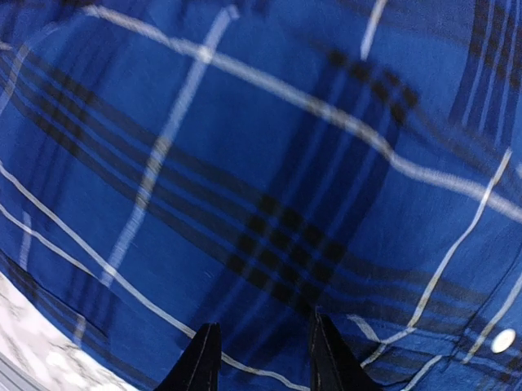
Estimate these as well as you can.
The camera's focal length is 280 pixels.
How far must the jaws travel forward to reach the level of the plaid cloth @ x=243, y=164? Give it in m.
~0.039 metres.
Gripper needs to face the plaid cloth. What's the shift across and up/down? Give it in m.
0.005 metres to the left / 0.051 metres up.
